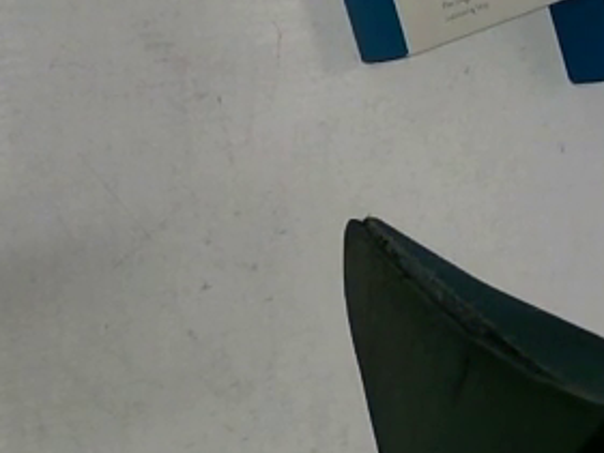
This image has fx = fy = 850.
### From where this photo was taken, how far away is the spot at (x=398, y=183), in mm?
409 mm

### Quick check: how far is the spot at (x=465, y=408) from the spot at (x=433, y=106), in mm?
325 mm

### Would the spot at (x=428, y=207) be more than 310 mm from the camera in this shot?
yes

